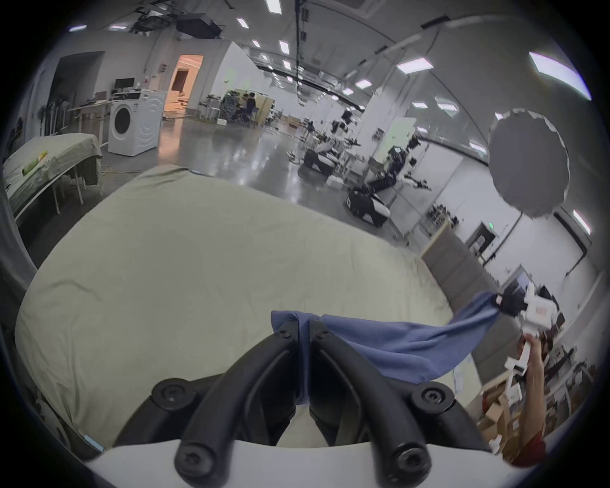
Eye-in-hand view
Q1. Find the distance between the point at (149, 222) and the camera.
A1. about 46 centimetres

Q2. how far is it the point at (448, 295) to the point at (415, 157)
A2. about 316 centimetres

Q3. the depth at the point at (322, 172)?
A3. about 380 centimetres

